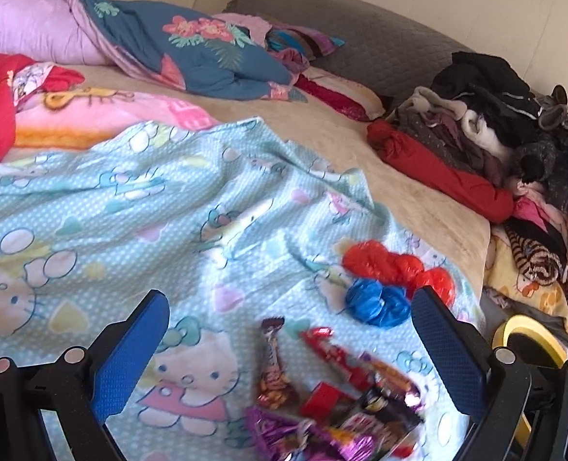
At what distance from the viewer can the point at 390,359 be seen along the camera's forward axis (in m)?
0.26

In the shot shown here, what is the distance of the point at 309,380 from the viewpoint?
0.729ft

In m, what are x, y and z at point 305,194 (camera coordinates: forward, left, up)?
(0.422, -0.030, 0.052)

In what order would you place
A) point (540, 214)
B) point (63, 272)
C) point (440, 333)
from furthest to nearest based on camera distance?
point (540, 214) → point (63, 272) → point (440, 333)

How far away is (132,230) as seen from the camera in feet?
0.89

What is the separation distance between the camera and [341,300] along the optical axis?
309mm

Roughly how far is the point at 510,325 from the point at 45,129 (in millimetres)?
713

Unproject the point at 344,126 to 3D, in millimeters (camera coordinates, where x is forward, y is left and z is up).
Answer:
(979, -211, 361)

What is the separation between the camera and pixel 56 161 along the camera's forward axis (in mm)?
277

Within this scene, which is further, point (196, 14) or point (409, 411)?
point (196, 14)

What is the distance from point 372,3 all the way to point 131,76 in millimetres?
1586

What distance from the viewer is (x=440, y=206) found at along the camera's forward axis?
70.0 centimetres

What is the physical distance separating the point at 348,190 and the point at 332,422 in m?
0.40

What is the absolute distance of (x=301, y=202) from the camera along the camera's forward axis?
403 mm

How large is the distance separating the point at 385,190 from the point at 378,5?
61.21 inches

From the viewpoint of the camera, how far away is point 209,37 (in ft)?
2.38

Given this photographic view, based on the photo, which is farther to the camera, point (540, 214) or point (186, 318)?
point (540, 214)

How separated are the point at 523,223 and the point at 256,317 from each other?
3.209 feet

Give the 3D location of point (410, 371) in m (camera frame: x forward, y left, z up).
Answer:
(0.255, -0.124, -0.142)

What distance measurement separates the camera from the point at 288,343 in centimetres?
24.6

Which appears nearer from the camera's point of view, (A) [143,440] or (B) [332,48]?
(A) [143,440]

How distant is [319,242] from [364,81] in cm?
136.4

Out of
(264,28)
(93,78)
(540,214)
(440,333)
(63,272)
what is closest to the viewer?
(440,333)
